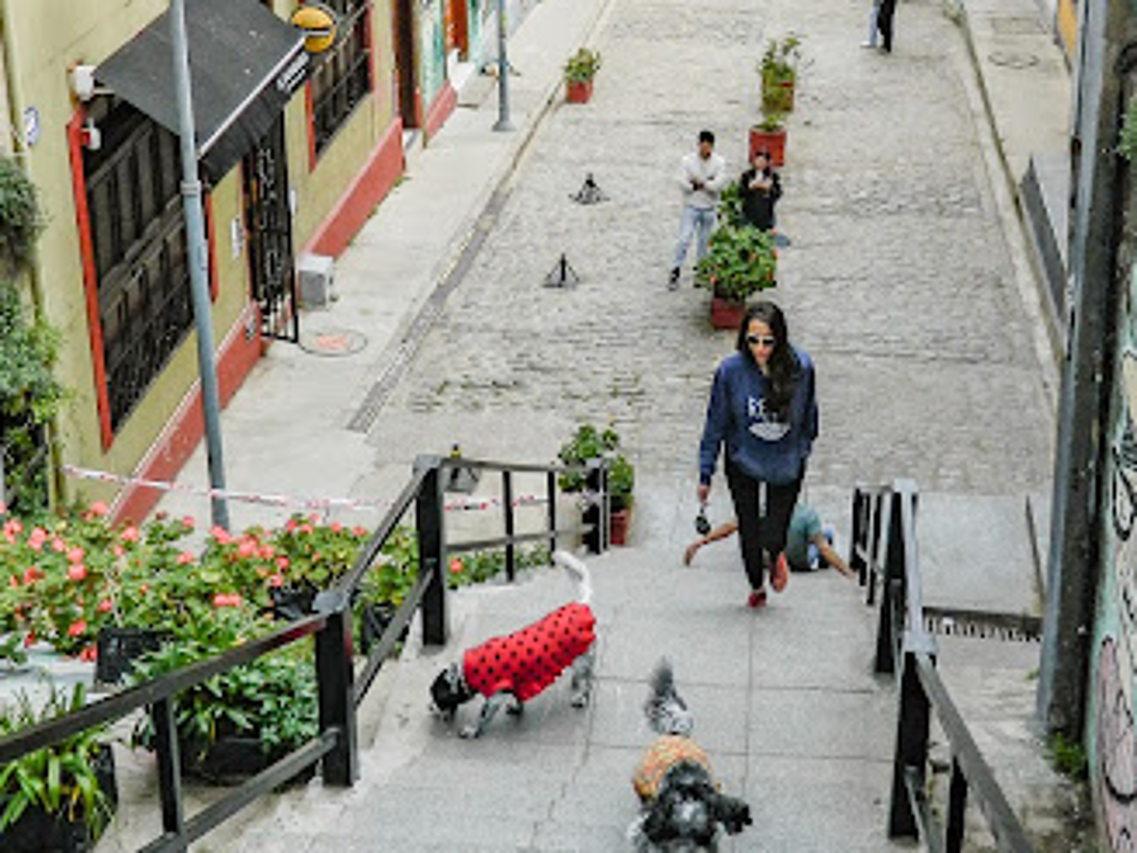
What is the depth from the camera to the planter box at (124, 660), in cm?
622.3
